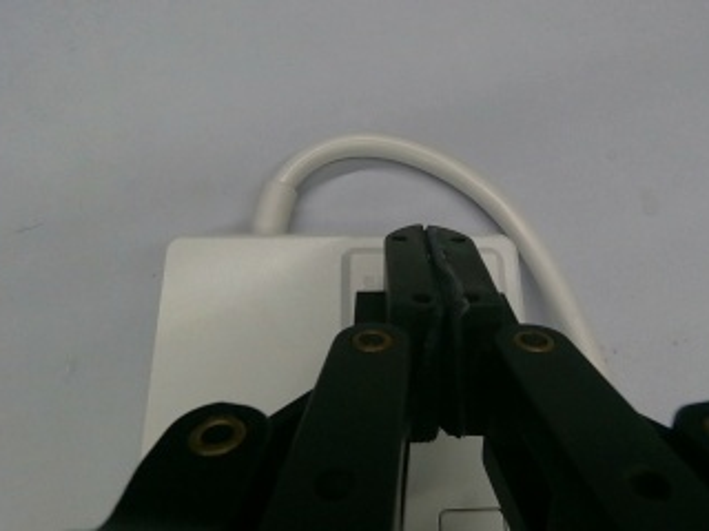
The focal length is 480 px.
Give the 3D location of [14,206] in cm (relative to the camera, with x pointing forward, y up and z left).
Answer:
(14.9, 1.7, 10.0)

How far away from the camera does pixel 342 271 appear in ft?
0.37

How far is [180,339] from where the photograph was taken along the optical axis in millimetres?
110

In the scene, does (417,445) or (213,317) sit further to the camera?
(213,317)

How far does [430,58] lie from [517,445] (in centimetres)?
13.4

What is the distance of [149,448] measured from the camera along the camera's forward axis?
10.2 centimetres

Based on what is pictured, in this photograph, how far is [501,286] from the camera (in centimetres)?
9.8

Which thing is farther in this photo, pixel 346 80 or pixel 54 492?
pixel 346 80

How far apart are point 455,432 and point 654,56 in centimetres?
15.5

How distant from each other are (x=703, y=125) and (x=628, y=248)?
0.06 m

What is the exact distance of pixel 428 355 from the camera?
0.08m

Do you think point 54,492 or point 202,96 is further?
point 202,96

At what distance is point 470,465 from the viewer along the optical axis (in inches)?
3.69

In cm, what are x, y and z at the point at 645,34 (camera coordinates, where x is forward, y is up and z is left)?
(16.3, 8.3, -10.4)

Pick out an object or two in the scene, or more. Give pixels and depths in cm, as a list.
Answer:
- white power strip (258, 332): 10.9 cm

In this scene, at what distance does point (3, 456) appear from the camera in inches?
4.98

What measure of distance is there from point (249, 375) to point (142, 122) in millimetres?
96

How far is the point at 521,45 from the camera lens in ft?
0.53
